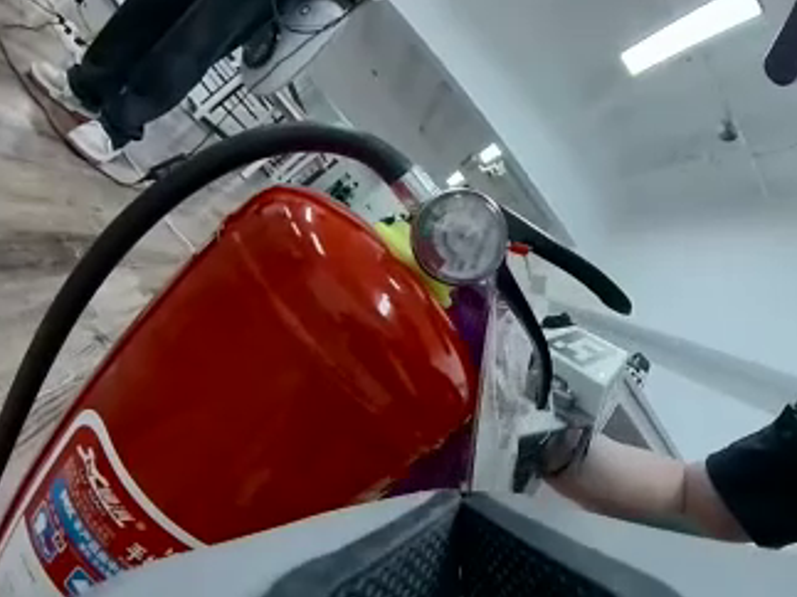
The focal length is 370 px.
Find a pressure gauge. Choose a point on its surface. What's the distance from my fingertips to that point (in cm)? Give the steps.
Where the fingertips would meet: at (477, 485), depth ≈ 11.0 cm
Pressure gauge: at (457, 233), depth ≈ 13.5 cm
Forward = object depth − fingertip depth = 13.5 − 11.0 = 2.5 cm
Right of the fingertips ≈ -0.6 cm
Down from the fingertips ≈ -8.3 cm
Distance = √(forward² + right² + down²) = √(2.5² + (-0.6)² + (-8.3)²) = 8.7 cm
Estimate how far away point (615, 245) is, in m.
3.51
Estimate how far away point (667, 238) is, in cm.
299.2
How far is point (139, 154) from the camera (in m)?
1.05
